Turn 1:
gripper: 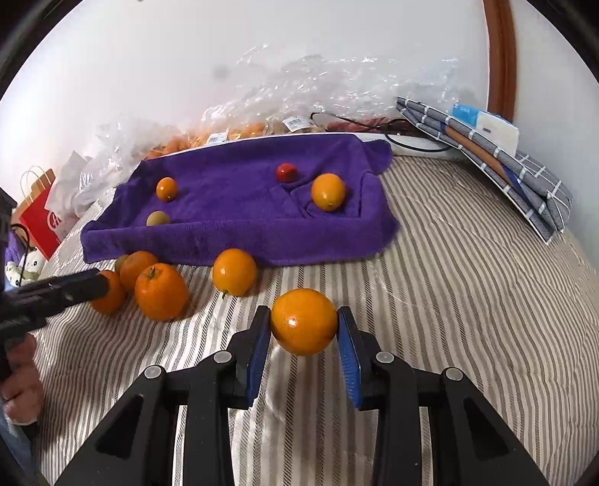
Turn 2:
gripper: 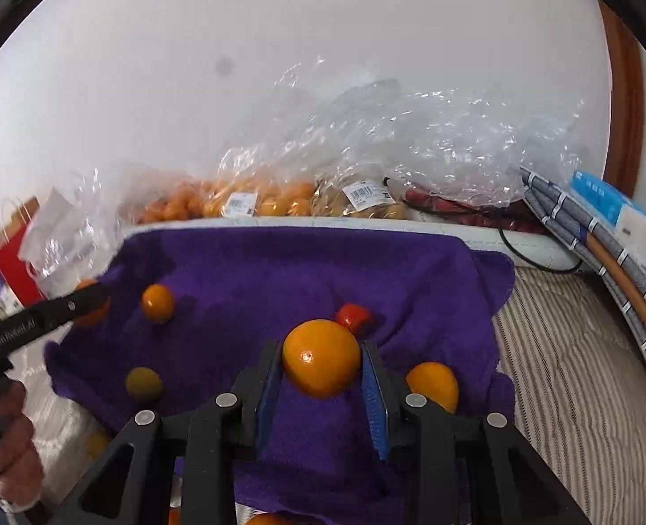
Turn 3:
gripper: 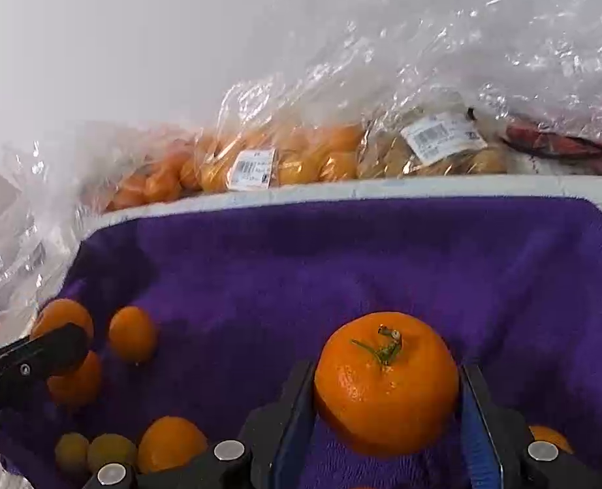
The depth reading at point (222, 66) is 39.6 cm.
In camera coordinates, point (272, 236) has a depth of 25.6 cm.
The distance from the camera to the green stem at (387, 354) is 9.9 cm.
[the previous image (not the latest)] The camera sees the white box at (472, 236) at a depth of 22.8 cm.
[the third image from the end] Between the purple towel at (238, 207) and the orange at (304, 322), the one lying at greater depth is the purple towel.
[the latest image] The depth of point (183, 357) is 22.0 cm.
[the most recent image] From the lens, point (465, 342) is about 15.9 cm away.
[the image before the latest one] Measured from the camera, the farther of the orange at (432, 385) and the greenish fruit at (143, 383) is the greenish fruit.
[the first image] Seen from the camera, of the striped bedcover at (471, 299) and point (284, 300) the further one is the striped bedcover at (471, 299).
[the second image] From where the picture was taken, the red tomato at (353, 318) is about 17.4 cm away.
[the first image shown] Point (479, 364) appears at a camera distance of 9.9 cm.
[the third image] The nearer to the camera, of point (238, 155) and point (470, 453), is point (470, 453).
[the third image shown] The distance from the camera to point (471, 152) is 24.7 cm.
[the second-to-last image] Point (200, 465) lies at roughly 4.5 cm from the camera.
